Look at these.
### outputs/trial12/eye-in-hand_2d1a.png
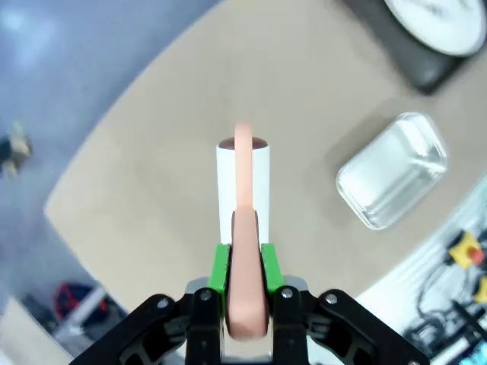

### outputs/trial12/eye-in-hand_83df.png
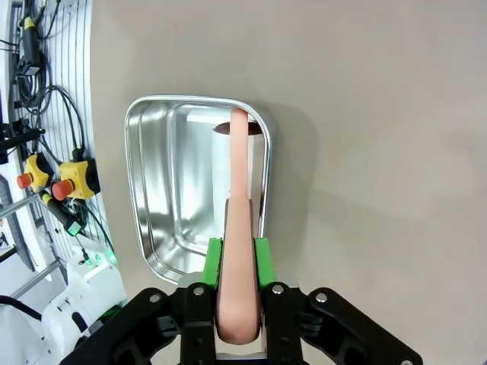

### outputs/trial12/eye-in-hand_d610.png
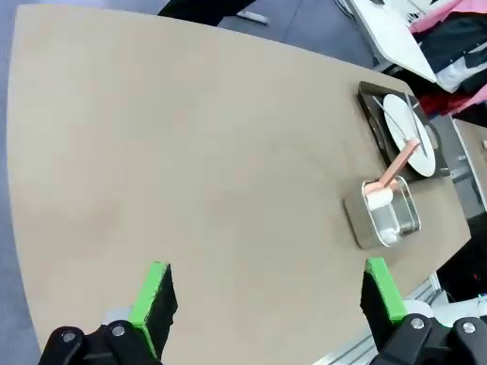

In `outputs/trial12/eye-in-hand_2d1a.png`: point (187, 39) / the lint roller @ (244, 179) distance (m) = 0.37
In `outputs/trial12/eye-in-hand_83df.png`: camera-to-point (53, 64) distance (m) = 0.50
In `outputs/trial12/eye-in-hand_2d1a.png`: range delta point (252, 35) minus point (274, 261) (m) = 0.29
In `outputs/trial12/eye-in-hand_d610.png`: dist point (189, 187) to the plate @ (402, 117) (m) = 0.74
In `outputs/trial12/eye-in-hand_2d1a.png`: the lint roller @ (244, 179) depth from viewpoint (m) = 0.18
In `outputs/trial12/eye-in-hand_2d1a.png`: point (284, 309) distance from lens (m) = 0.10
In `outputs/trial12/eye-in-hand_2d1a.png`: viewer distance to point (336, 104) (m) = 0.43
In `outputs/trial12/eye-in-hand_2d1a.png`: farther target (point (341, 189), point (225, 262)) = point (341, 189)
